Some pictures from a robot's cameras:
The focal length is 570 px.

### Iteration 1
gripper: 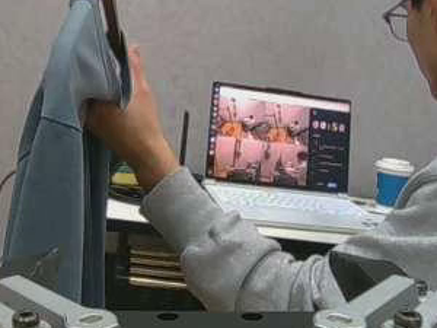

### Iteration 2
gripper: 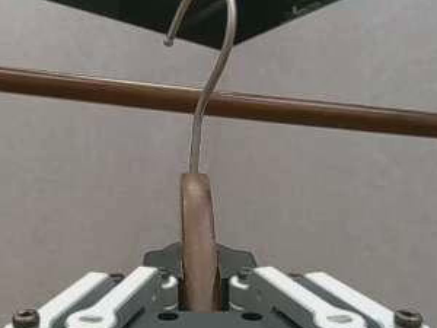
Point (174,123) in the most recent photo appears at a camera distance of 247 centimetres.
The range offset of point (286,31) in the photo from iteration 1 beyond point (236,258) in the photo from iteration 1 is 93 centimetres.
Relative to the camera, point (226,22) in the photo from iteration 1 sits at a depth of 151 centimetres.
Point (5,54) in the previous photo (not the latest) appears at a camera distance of 144 centimetres.
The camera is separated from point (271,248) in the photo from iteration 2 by 188 centimetres.
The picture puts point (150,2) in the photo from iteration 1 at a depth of 147 centimetres.
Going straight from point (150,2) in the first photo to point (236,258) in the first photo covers 103 centimetres.
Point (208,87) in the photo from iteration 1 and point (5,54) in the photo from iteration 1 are 54 centimetres apart.
